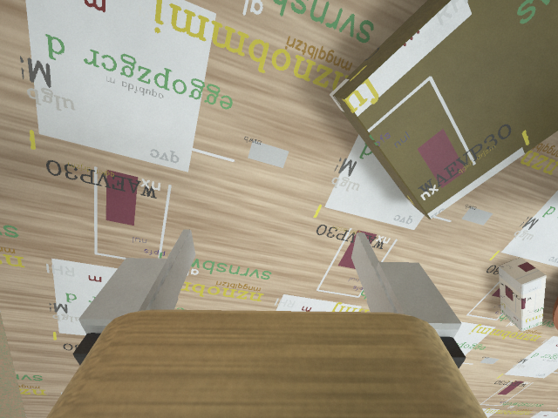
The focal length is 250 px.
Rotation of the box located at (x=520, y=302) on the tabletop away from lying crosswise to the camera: 63°
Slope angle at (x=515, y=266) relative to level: 90°
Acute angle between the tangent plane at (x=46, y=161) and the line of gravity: 90°
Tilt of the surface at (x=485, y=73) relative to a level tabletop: 0°
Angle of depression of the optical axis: 60°
